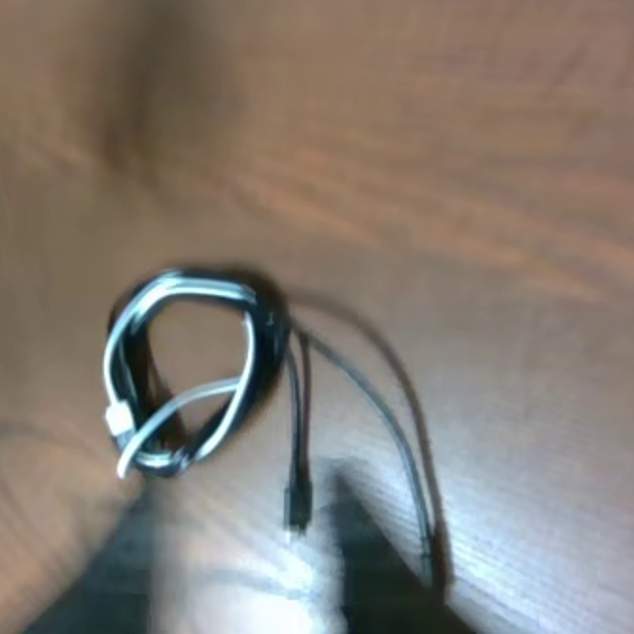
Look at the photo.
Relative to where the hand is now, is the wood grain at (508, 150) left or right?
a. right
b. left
a
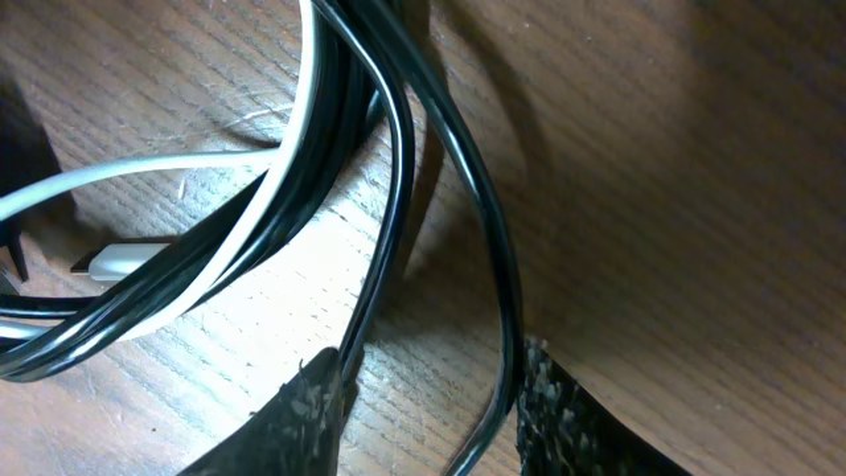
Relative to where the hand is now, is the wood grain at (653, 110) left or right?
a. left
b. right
b
